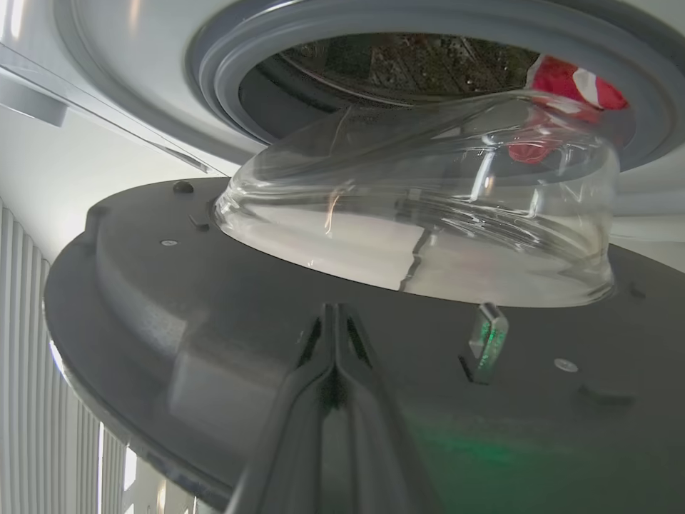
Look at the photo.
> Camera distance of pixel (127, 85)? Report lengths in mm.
~213 mm.
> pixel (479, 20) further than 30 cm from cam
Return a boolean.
False
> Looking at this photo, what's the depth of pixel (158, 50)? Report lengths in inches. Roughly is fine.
~7 in.
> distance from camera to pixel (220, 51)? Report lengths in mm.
~169 mm.
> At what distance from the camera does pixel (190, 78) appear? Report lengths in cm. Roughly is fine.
~21 cm.
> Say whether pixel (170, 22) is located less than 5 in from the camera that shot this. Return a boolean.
False
